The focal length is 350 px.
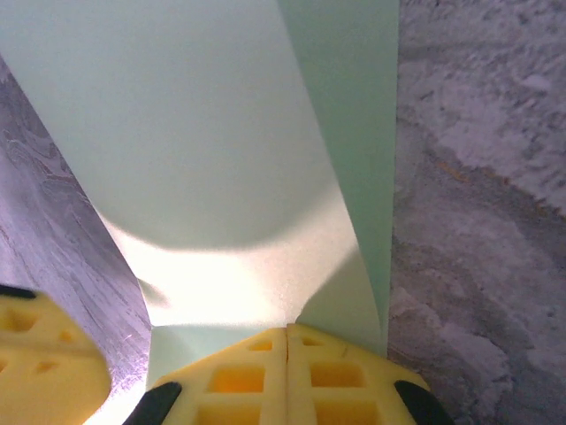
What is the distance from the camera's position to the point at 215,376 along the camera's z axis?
0.227 feet

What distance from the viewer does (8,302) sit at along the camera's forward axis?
0.353ft

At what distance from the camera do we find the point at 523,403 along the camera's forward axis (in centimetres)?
6.1

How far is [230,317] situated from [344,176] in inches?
2.47

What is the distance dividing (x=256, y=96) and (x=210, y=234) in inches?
1.74

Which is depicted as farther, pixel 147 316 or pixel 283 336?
pixel 147 316

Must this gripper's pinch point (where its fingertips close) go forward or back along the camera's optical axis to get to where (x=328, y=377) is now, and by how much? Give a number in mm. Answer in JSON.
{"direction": "back", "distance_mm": 21}

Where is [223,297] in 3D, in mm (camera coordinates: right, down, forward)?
(-19, 27, 108)

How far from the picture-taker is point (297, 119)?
74mm

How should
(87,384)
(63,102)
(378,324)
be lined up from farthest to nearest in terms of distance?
(63,102) → (87,384) → (378,324)

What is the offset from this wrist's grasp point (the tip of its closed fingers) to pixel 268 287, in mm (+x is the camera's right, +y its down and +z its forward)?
(-5, -15, 1)

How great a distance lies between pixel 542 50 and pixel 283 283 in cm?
6.9

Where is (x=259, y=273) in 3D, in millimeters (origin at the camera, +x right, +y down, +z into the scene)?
(-7, 16, 95)

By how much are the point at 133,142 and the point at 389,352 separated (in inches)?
4.03

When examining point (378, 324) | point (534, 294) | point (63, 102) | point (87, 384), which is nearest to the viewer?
point (534, 294)

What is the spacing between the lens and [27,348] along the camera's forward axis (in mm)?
94

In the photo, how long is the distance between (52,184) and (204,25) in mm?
146

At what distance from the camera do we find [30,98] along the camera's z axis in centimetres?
16.3

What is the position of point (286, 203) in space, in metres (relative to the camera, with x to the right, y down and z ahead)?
(0.001, -0.002, 0.082)

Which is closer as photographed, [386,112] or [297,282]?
[386,112]

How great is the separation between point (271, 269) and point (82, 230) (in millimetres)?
124

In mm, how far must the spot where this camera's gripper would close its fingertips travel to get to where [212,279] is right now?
32

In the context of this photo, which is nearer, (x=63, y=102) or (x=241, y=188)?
(x=241, y=188)

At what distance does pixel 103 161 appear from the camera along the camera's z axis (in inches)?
5.38

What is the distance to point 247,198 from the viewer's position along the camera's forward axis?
9.0cm

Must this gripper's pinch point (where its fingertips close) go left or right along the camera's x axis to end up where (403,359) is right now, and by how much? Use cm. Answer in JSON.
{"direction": "right", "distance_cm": 2.5}

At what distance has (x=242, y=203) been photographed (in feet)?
0.299
